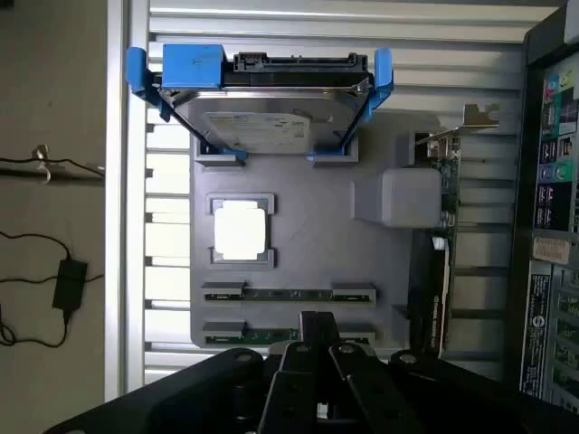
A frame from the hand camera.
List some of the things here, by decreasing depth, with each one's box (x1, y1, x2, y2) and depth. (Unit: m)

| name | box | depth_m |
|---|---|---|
| black power adapter | [52, 259, 88, 317] | 1.221 |
| hard drive | [128, 44, 393, 158] | 0.172 |

